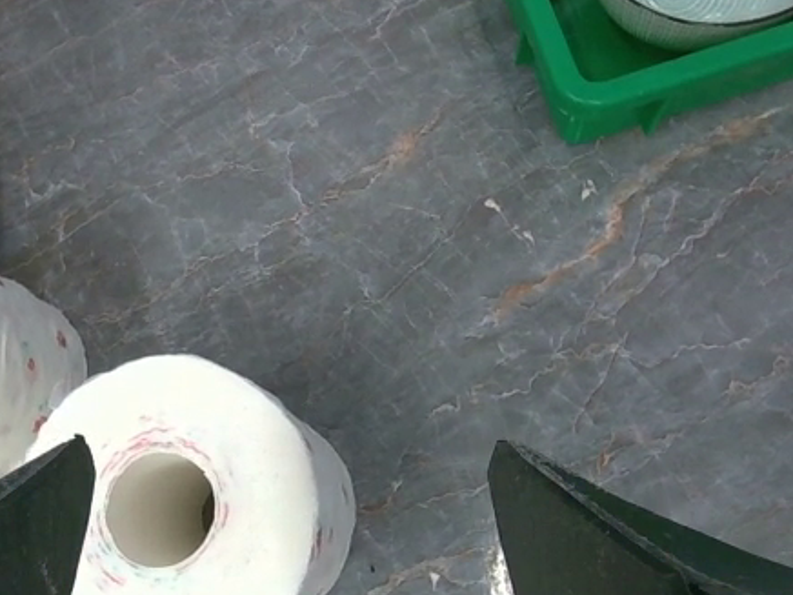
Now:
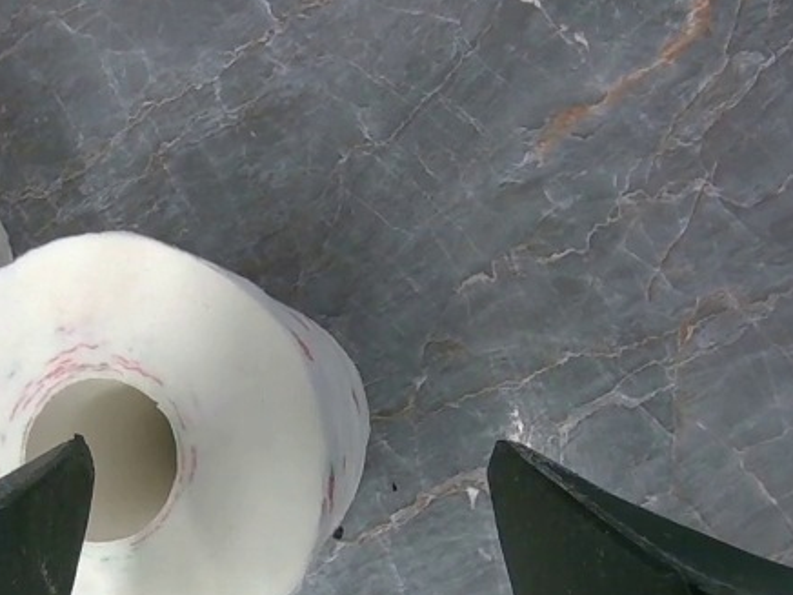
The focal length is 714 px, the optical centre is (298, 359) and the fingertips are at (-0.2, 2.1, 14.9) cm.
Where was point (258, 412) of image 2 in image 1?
[273, 482]
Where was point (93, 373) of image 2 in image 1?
[161, 449]
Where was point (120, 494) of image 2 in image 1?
[171, 536]
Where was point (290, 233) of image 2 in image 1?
[303, 363]
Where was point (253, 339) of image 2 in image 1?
[275, 433]
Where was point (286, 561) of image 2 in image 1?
[283, 587]
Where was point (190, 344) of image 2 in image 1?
[231, 433]
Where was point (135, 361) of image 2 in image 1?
[192, 442]
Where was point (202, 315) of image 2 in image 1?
[241, 415]
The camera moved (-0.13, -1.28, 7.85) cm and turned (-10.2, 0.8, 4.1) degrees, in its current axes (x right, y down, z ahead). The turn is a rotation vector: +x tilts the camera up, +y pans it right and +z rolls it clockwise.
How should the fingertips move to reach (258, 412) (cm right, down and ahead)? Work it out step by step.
In image 1: (273, 482)
Lens distortion: small
With the camera's turn undone = (273, 482) rotated by (10.2, -0.8, -4.1) degrees = (268, 356)
Parallax in y = 356 - 412 = -56 px
Pixels from centre = 356 - 359 = -3 px
Depth = (focal length * move down - pixels from centre * move ahead) / parallax = (714 * (-1.28) - (-3) * 7.85) / (-56) = (-913.92 - (-23.55)) / (-56) = -890.37 / (-56) = 15.9 cm
Right of the camera = (x - centre x) * depth / focal length = (258 - 298) * 15.9 / 714 = -0.9 cm
Down from the camera = (y - centre y) * depth / focal length = (412 - 359) * 15.9 / 714 = 1.2 cm
From the fingertips = (right, down, depth) - fingertips = (-0.9, 1.2, 15.9) - (-0.2, 2.1, 14.9) = (-0.7, -0.9, 1.0) cm
Between the fingers? maybe
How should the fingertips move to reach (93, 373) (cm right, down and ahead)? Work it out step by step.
In image 1: (161, 449)
Lens distortion: small
With the camera's turn undone = (161, 449) rotated by (10.2, -0.8, -4.1) degrees = (154, 331)
Parallax in x = 154 - 93 = 61 px
Pixels from centre = 154 - 298 = -144 px
Depth = (focal length * move right - pixels from centre * move ahead) / parallax = (714 * (-0.13) - (-144) * 7.85) / 61 = (-92.82 - (-1130.4)) / 61 = 1037.58 / 61 = 17.0 cm
Right of the camera = (x - centre x) * depth / focal length = (93 - 298) * 17.0 / 714 = -4.9 cm
Down from the camera = (y - centre y) * depth / focal length = (373 - 359) * 17.0 / 714 = 0.3 cm
From the fingertips = (right, down, depth) - fingertips = (-4.9, 0.3, 17.0) - (-0.2, 2.1, 14.9) = (-4.7, -1.8, 2.1) cm
Between the fingers? no
